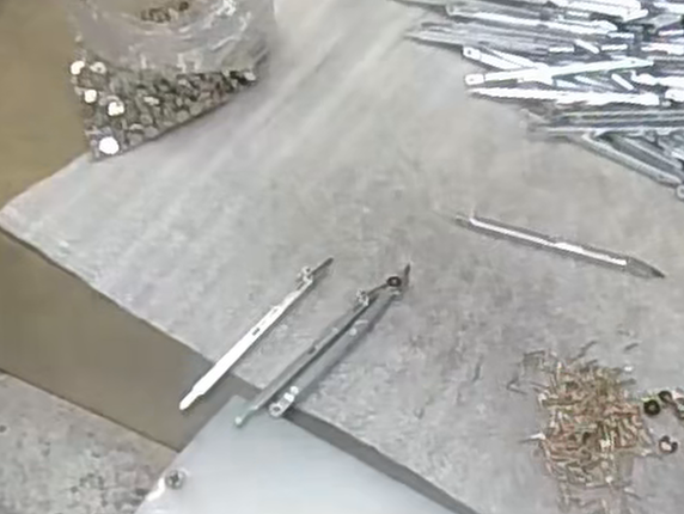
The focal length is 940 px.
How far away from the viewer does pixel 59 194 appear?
435mm

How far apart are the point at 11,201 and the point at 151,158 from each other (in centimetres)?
6.7

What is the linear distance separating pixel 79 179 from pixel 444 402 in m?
0.201

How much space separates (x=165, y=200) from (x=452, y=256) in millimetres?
134

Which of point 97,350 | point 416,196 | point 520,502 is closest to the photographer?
point 520,502

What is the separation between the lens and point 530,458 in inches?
14.17

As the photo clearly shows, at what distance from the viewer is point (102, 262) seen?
41.3 cm

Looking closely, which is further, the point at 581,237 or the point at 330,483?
the point at 581,237

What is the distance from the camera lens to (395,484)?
0.351 metres

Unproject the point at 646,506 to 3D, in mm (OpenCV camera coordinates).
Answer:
(115, 94, 348)

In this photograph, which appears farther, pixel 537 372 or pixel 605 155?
pixel 605 155

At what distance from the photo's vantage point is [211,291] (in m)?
0.405

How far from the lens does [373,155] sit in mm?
451

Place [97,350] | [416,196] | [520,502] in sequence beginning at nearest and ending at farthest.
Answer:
[520,502]
[97,350]
[416,196]

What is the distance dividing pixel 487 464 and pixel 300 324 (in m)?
0.098

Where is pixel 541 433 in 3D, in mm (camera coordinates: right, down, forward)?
(78, 69, 365)

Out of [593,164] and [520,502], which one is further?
[593,164]

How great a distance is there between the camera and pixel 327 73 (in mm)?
485

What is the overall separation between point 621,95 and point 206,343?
0.236m

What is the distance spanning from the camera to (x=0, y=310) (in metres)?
0.403

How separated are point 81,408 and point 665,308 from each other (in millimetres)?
247

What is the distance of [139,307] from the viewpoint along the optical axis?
1.308ft

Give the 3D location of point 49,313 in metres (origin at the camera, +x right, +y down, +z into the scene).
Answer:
(-0.125, 0.025, 0.401)
